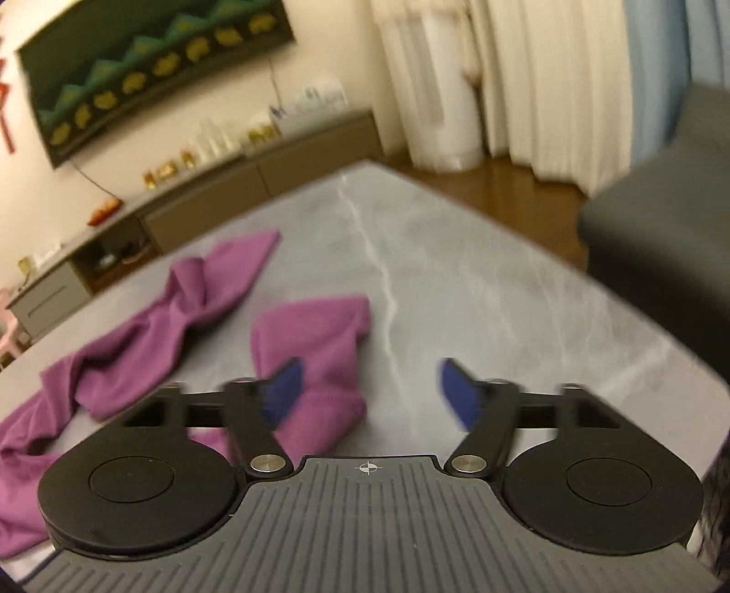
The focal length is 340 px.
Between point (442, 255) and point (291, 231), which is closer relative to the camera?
point (442, 255)

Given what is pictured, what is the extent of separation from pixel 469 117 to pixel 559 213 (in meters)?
0.739

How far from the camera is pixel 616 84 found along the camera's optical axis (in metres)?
0.859

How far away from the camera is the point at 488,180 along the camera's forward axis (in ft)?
5.123

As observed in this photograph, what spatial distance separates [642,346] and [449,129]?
1.652 m

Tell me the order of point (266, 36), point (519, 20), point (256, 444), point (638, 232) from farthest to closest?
point (266, 36) → point (519, 20) → point (638, 232) → point (256, 444)

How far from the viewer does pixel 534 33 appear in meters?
1.018

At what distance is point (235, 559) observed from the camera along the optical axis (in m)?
0.037

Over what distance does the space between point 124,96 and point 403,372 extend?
5.923ft

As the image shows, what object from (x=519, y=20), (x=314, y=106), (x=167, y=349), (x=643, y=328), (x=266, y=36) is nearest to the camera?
(x=643, y=328)

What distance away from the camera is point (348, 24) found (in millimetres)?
1439

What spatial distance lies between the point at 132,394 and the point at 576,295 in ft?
1.456

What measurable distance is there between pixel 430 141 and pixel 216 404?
1.805m

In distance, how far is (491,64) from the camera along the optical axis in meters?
1.364

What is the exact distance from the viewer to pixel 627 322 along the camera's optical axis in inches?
8.84

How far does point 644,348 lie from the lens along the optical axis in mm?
200

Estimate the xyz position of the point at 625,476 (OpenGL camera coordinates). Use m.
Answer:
(0.052, -0.037, -0.047)

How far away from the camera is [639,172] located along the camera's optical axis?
1.909ft

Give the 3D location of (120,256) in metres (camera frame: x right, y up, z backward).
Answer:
(-1.298, 0.188, -1.381)

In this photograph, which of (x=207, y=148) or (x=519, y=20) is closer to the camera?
(x=519, y=20)

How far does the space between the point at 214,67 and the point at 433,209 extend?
153.0 centimetres

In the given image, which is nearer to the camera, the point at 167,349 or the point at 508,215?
the point at 167,349

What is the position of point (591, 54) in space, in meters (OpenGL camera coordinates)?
(0.855, 0.933, -0.865)
